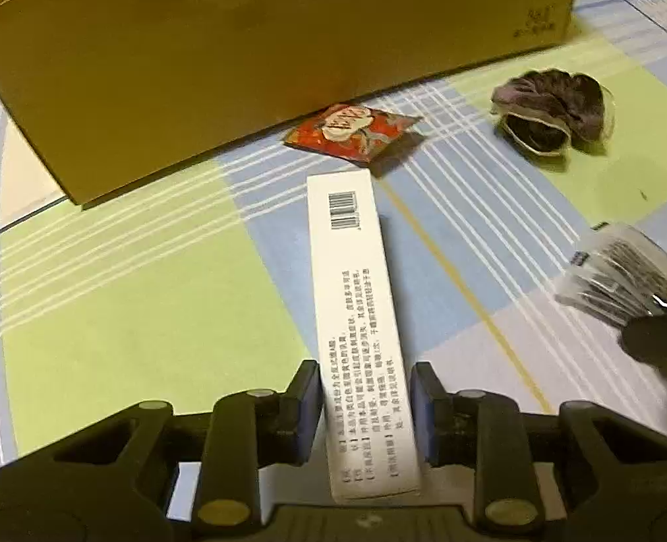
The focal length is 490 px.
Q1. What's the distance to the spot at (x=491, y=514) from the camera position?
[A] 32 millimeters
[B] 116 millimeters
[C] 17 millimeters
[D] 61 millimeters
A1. D

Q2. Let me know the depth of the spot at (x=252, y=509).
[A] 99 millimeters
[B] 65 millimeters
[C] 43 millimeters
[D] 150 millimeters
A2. B

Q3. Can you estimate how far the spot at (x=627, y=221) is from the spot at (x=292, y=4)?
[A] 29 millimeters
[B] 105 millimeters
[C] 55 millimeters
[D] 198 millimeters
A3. D

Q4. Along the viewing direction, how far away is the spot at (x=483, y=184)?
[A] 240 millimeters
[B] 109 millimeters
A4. A

